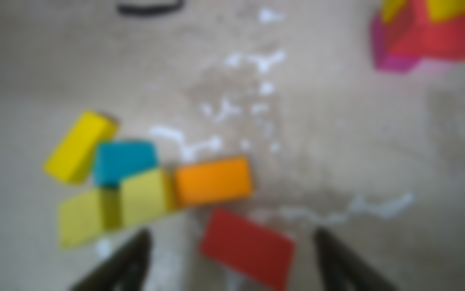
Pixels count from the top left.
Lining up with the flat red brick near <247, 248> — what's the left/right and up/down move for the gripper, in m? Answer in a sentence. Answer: I'd say 0.012 m right and 0.019 m down.
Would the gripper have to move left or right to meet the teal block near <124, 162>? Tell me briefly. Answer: From what I can see, left.
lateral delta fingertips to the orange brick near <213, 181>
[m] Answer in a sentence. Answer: That's 0.012 m left.
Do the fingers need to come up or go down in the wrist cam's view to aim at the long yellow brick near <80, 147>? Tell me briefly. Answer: Up, in its own frame.
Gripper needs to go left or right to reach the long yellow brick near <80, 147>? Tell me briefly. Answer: Left for the long yellow brick near <80, 147>.
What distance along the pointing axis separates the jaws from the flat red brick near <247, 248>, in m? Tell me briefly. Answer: About 0.007 m, forward only.
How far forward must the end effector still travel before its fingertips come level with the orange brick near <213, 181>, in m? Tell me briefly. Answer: 0.038 m in the pointing direction.
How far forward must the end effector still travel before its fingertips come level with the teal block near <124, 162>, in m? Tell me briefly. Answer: Something like 0.050 m.
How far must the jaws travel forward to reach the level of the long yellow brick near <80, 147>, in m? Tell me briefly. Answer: About 0.065 m, forward only.
